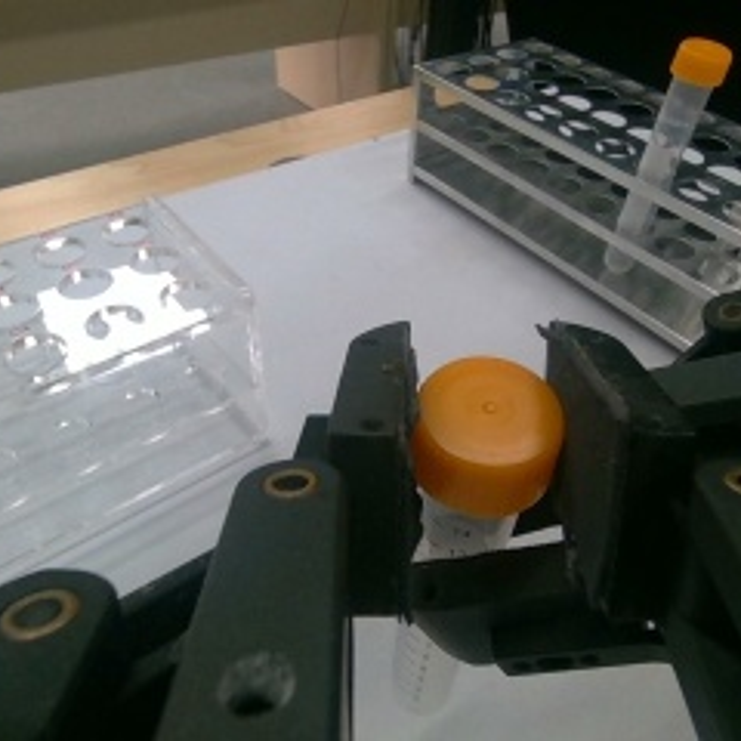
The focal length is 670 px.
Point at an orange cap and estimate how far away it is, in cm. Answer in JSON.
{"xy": [489, 427], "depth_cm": 9.1}
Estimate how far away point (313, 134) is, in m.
0.513
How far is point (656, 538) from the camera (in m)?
0.077
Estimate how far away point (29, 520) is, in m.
0.219
